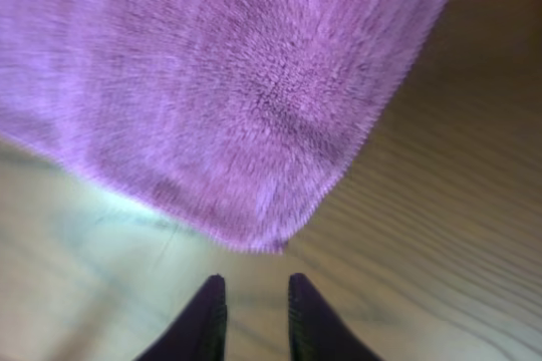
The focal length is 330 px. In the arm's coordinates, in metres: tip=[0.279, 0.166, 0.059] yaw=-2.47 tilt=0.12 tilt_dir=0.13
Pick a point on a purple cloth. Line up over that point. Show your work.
Purple cloth: at (203, 101)
Going straight down, the gripper lands at: (268, 199)
Gap right in the picture: about -0.030 m
Gap up in the picture: about 0.046 m
Picture right, in the arm's axes = (cos(yaw), sin(yaw)) = (cos(-2.47), sin(-2.47)) = (-0.783, -0.622)
Picture up, in the arm's axes = (-sin(yaw), cos(yaw)) = (0.622, -0.783)
Move = gap right * picture right + gap up * picture up = -0.030 * (-0.783, -0.622) + 0.046 * (0.622, -0.783) = (0.052, -0.017) m
Target = tip + move = (0.279, 0.166) + (0.052, -0.017) = (0.331, 0.149) m
Length of the move = sqrt(0.052^2 + (-0.017)^2) = 0.055 m
Lined up already (within 0.02 m)? 0.055 >= 0.02, so no
